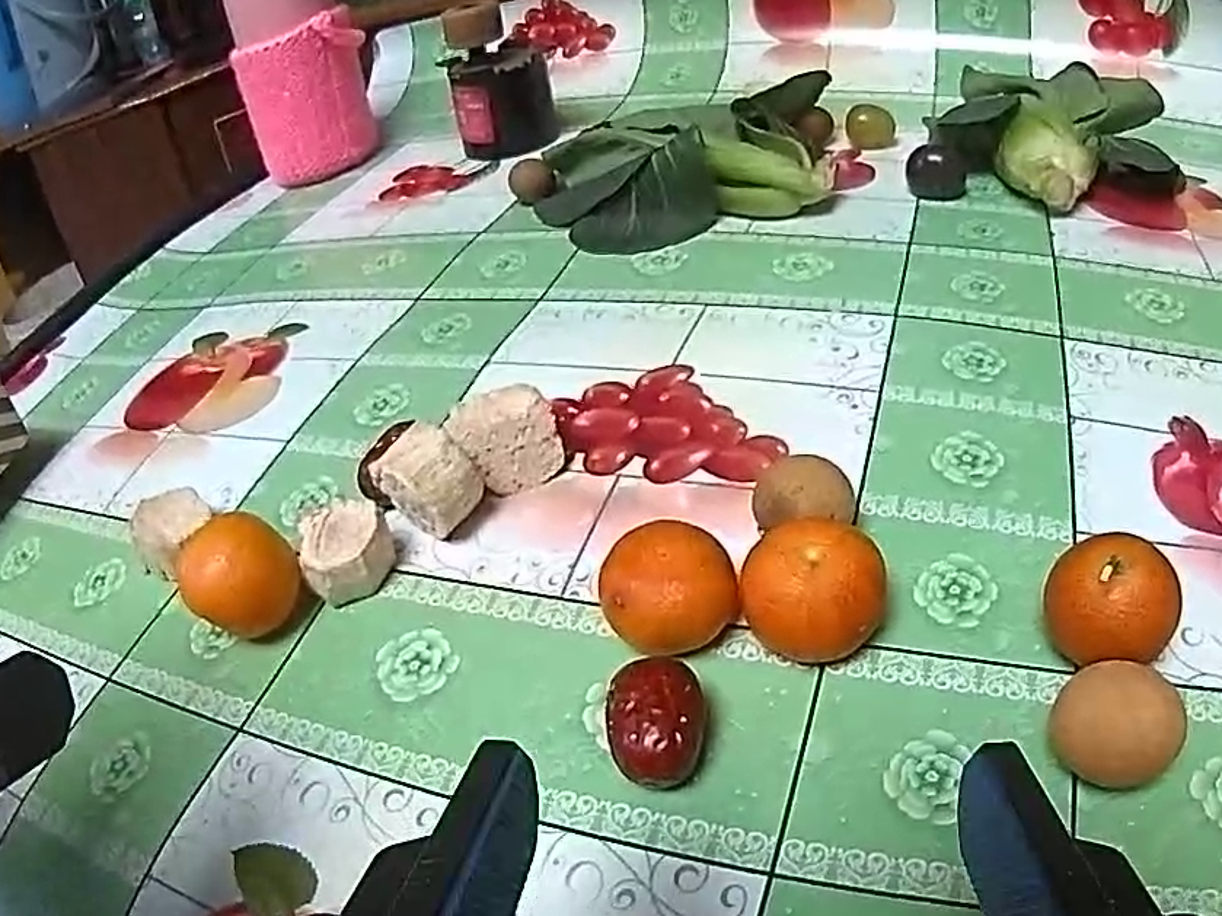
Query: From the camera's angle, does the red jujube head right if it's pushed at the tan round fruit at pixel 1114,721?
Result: yes
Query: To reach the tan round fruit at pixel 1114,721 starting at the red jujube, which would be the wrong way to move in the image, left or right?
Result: left
